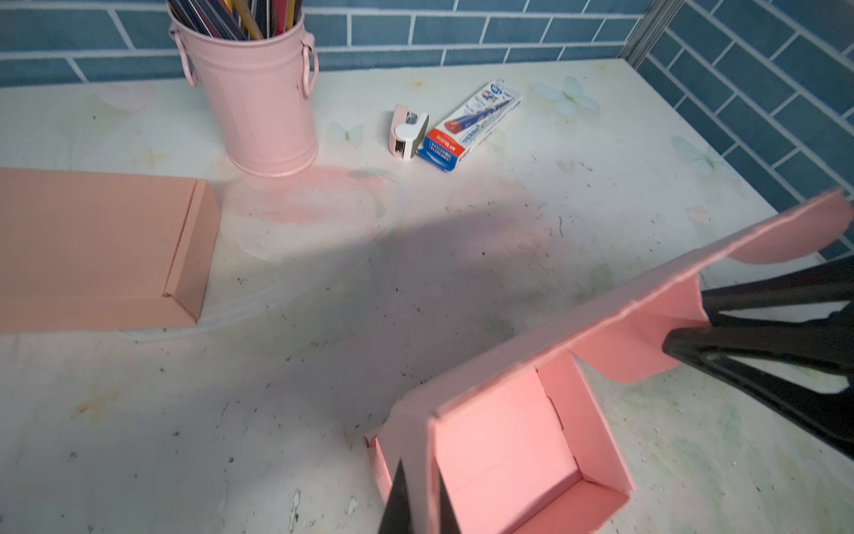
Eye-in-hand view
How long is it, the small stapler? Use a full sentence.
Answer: Lengthwise, the small stapler comes in at around 5.6 cm.
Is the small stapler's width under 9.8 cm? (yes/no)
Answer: yes
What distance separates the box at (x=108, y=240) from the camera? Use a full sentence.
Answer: The distance between the lens and the box at (x=108, y=240) is 21.2 cm.
